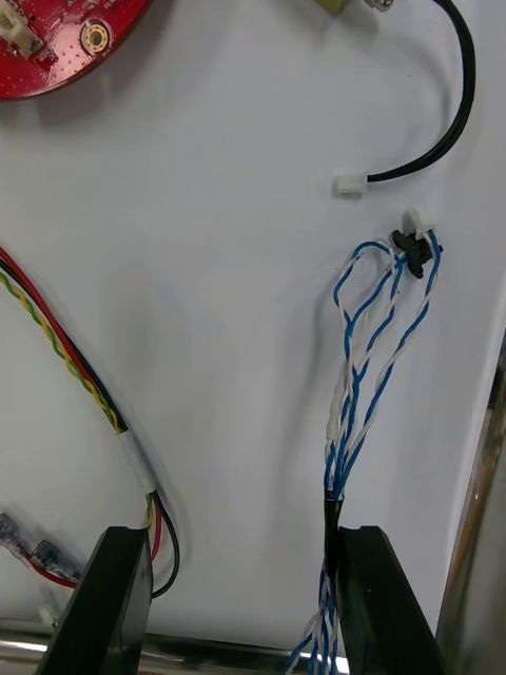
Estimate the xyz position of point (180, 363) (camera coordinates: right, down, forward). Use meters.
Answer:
(-0.020, 0.008, 0.136)

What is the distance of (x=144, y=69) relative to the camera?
0.113m

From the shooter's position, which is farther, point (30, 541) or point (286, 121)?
point (30, 541)

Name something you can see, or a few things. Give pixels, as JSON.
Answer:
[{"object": "thin black cable", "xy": [468, 93]}]

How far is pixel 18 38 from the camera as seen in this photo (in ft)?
0.319

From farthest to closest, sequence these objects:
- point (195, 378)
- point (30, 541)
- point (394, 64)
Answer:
point (30, 541), point (195, 378), point (394, 64)

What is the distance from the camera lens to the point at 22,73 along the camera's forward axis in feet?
0.334

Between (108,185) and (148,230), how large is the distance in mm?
17

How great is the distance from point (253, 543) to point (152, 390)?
0.227ft

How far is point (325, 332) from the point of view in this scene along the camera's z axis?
130 mm

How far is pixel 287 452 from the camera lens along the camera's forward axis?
14.2 centimetres

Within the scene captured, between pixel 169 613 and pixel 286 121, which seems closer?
pixel 286 121

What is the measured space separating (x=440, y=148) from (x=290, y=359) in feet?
0.237

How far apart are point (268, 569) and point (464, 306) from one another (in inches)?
4.58

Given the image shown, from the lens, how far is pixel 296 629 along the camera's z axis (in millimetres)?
163

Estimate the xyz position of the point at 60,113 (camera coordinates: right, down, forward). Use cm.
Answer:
(-5.2, -6.4, 11.8)

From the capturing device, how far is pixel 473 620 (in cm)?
14.3

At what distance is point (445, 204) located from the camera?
0.388ft
